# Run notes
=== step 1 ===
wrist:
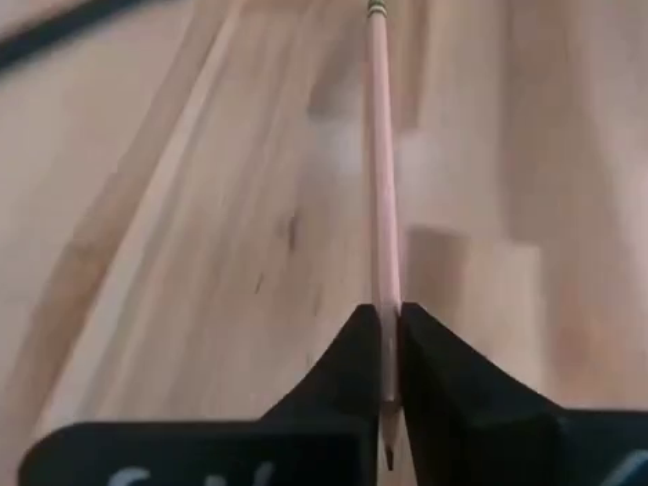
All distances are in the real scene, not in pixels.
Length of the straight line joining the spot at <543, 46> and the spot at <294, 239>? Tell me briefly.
About 0.130 m apart.
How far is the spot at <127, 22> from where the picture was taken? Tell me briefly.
The spot at <127, 22> sits about 0.171 m away.
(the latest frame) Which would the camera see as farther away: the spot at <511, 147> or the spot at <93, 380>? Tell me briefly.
That's the spot at <511, 147>.
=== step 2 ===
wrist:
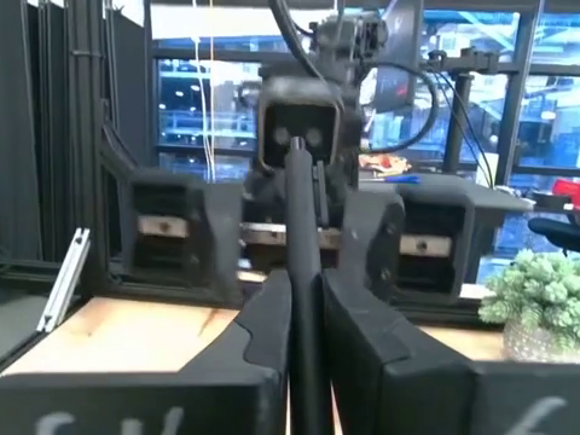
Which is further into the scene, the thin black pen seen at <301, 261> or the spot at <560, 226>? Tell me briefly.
The spot at <560, 226>.
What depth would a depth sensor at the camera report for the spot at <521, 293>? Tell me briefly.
Approximately 0.460 m.
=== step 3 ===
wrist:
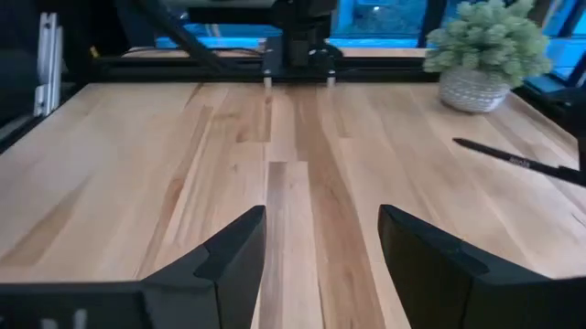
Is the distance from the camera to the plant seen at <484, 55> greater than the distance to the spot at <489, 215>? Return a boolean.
true
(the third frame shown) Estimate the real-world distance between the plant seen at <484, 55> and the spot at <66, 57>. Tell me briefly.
Estimated: 0.604 m.
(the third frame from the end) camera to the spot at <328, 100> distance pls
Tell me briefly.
The camera is 0.155 m from the spot at <328, 100>.
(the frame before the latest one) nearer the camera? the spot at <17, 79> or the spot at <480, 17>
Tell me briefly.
The closer one is the spot at <17, 79>.
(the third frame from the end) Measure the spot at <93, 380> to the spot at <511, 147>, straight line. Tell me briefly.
I'd say 0.140 m.
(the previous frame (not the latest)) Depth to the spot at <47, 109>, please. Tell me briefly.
2.104 m.
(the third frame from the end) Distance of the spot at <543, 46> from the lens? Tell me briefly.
Around 0.172 m.
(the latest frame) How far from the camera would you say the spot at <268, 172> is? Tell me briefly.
Somewhere near 0.326 m.
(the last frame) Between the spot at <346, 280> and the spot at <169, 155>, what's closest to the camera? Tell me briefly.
Going with the spot at <346, 280>.
